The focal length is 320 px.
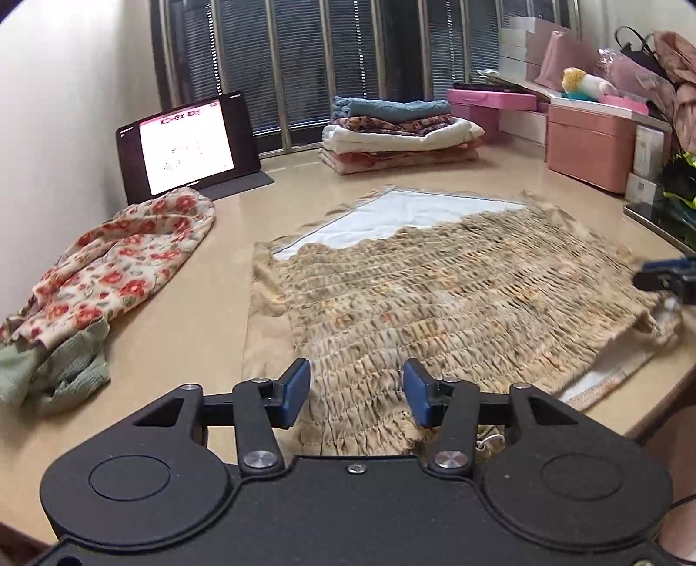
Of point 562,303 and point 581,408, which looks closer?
point 581,408

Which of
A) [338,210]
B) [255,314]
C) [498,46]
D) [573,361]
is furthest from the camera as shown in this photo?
[498,46]

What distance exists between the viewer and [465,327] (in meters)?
0.197

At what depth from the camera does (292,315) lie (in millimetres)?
224

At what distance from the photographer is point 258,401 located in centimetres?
8.5

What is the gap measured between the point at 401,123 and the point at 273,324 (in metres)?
0.439

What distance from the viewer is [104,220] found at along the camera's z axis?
0.480 meters

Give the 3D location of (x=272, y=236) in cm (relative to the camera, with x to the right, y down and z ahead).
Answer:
(-9.1, -5.4, 34.0)

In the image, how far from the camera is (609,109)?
1.118ft

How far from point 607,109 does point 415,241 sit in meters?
0.428

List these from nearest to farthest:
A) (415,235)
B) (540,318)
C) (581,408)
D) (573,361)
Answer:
(581,408) < (573,361) < (540,318) < (415,235)

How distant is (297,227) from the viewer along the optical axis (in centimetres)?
35.2

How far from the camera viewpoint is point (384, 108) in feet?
1.606

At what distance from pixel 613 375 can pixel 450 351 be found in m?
0.106

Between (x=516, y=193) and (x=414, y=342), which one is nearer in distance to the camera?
(x=414, y=342)

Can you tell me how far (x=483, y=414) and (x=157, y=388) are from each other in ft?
0.611

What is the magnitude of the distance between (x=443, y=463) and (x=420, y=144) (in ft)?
1.719

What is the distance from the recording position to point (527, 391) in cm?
8.5

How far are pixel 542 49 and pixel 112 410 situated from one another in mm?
974

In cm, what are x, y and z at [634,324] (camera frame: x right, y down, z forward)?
(19.9, 2.7, 16.9)

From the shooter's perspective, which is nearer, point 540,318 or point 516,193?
point 540,318

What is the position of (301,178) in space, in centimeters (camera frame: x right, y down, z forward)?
(-9.5, -18.3, 52.5)

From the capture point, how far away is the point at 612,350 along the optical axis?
6.25 inches
